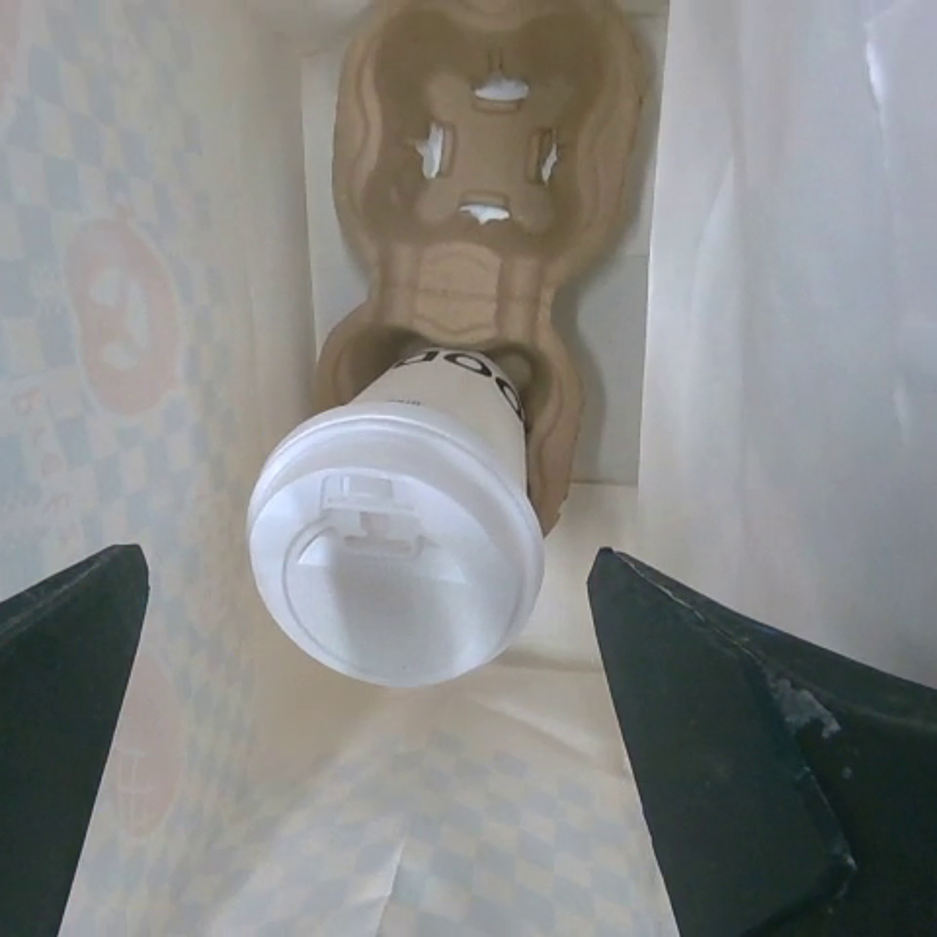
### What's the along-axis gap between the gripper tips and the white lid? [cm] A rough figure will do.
About 4 cm.

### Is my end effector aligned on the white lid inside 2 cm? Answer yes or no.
No.

